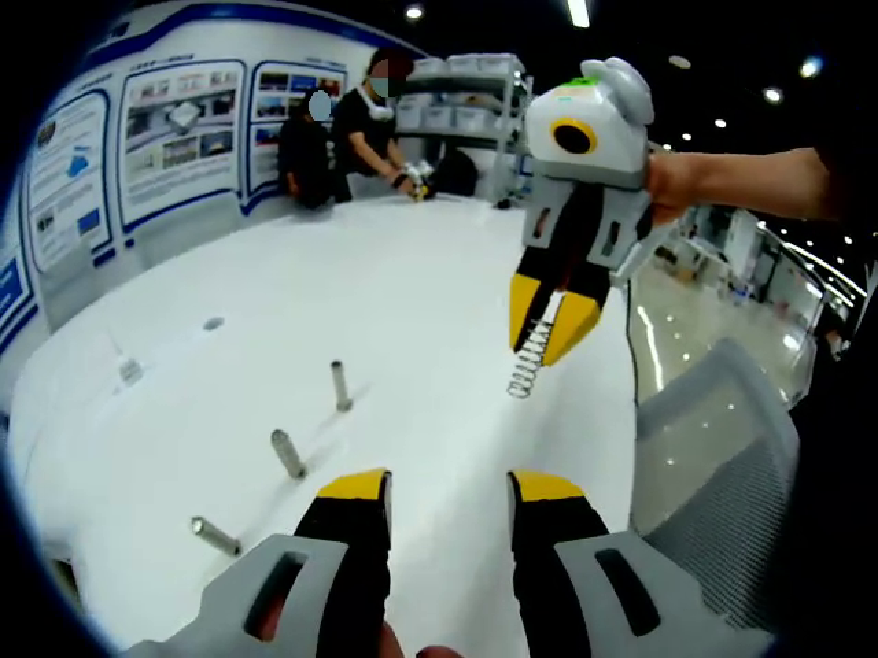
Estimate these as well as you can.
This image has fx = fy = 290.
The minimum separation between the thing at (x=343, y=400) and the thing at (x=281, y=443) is 3.0 inches.
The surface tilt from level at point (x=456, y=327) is 0 deg.
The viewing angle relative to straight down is 57 deg.
